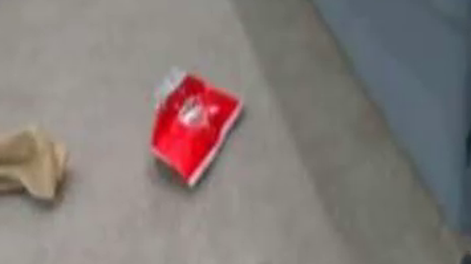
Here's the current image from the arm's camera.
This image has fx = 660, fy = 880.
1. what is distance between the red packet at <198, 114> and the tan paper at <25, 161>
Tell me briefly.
approx 0.235 meters
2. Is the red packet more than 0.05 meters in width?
yes
